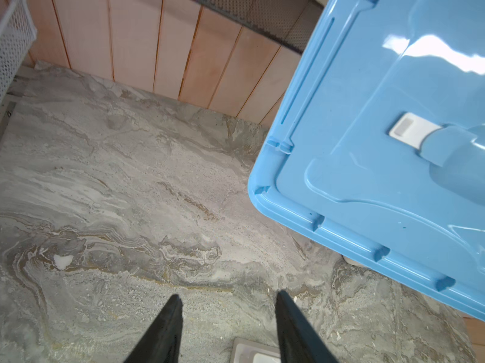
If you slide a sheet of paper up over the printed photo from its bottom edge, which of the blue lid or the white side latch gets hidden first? the blue lid
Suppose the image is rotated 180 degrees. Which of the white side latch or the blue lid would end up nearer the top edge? the blue lid
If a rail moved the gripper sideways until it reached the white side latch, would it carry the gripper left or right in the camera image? right
